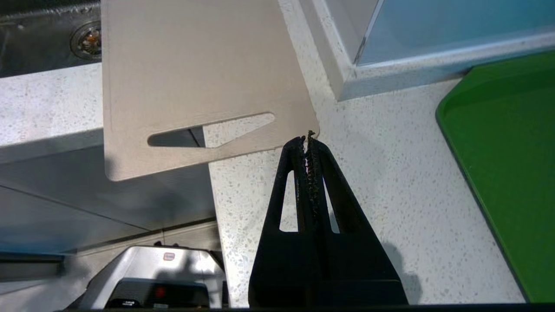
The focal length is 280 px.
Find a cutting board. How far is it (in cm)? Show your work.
Pixel: (201, 69)
Edges: (103, 90), (305, 85)
Span in pixels = √((305 - 103)² + (90 - 85)²) = 202 px
Physical span ≈ 25.8 cm
Distance = focal length · physical span / span in pixels = 280 · 25.8 / 202 = 35.8 cm
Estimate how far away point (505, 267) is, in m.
0.287
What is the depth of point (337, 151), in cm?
33.2
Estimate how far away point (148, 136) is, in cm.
33.3
